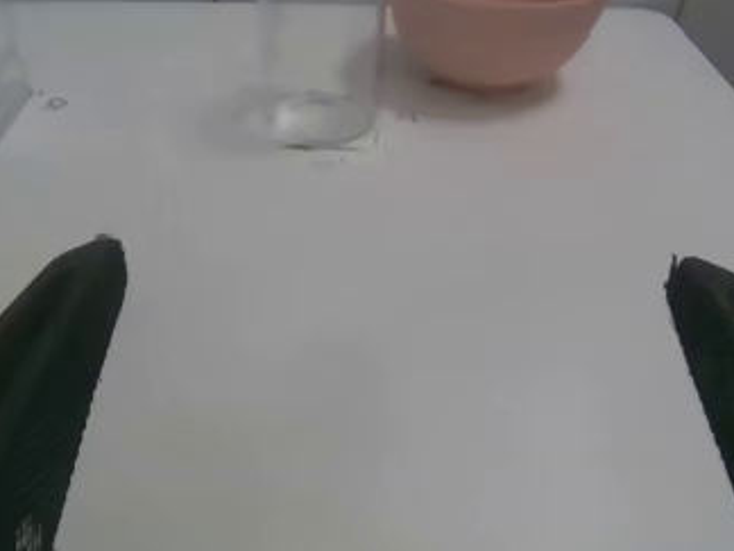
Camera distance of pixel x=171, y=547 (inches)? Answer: About 9.5 inches from the camera.
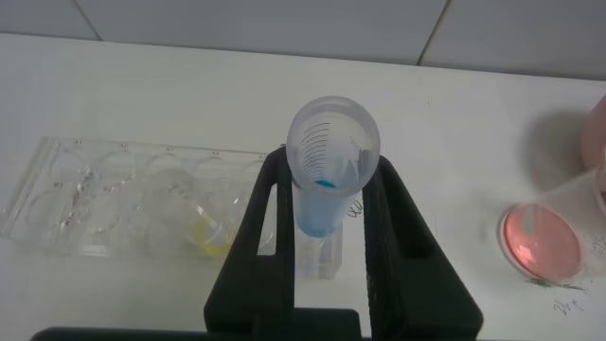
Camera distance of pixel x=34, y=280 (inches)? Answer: About 10.3 inches from the camera.
